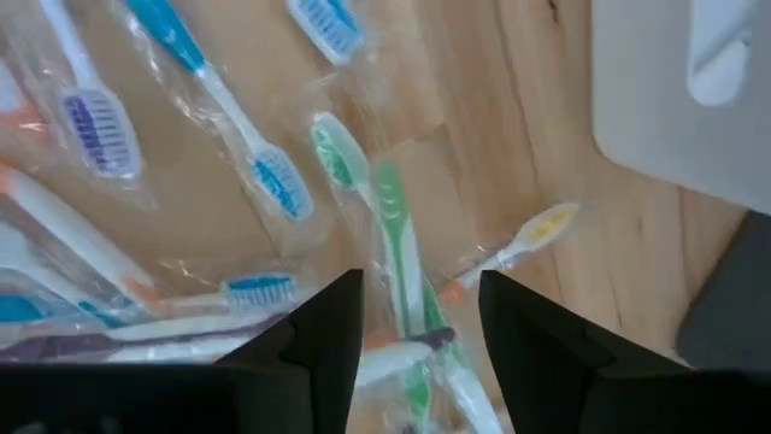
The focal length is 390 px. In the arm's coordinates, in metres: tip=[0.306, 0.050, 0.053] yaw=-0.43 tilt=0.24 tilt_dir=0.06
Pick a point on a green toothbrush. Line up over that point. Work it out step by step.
Green toothbrush: at (392, 229)
Where the gripper would land: (378, 225)
Error right in the picture ~ 0.005 m
Error up in the picture ~ -0.002 m
Picture right, in the arm's axes = (cos(yaw), sin(yaw)) = (cos(-0.43), sin(-0.43)) = (0.909, -0.417)
Picture up, in the arm's axes = (-sin(yaw), cos(yaw)) = (0.417, 0.909)
Move = error right * picture right + error up * picture up = 0.005 * (0.909, -0.417) + (-0.002) * (0.417, 0.909) = (0.004, -0.004) m
Target = tip + move = (0.306, 0.050) + (0.004, -0.004) = (0.310, 0.046) m
Length of the move = sqrt(0.004**2 + (-0.004)**2) = 0.006 m
Lined up before moving (within 0.02 m)? 0.006 < 0.02, so yes
